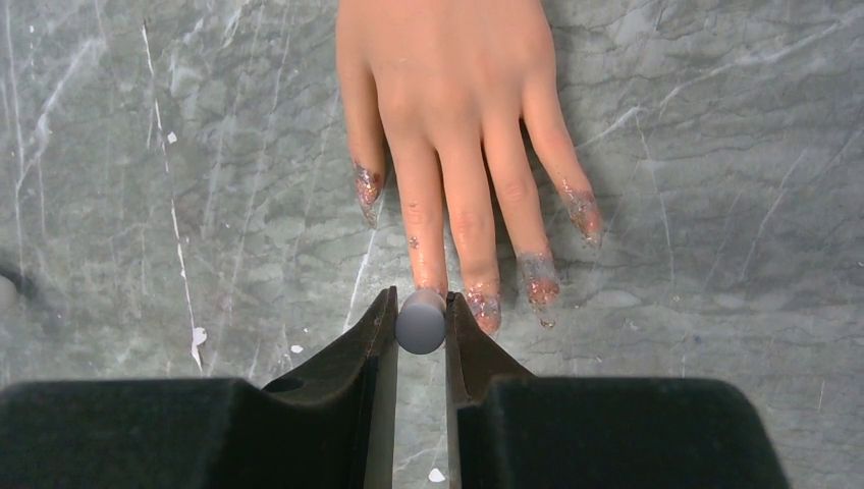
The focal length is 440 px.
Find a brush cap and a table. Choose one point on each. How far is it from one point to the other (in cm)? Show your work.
Brush cap: pixel (421, 323), depth ≈ 13.1 cm
Table: pixel (153, 204), depth ≈ 27.5 cm
Offset across the image ≈ 18.1 cm
Depth offset = 27.5 - 13.1 = 14.4 cm
Total distance = sqrt(offset across the image^2 + depth offset^2) = sqrt(18.1^2 + 14.4^2) = 23.1 cm
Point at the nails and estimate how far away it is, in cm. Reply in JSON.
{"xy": [483, 306], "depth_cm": 18.5}
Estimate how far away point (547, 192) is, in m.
0.184
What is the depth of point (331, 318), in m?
0.244
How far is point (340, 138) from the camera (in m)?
0.214
